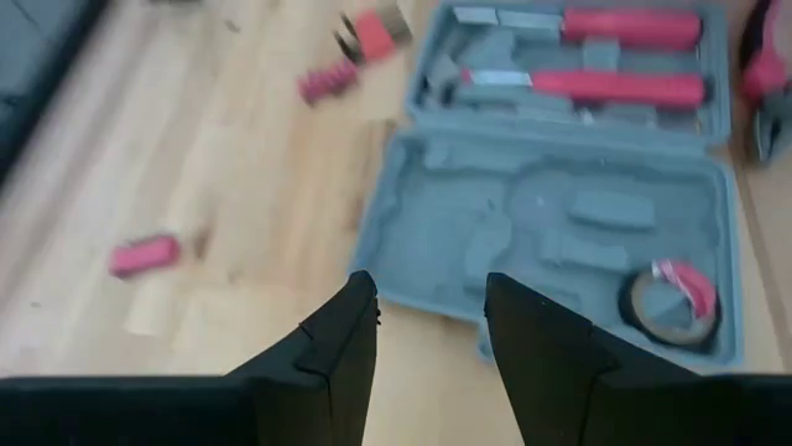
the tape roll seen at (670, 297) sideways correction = 14 centimeters right
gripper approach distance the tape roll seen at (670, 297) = 10 centimeters
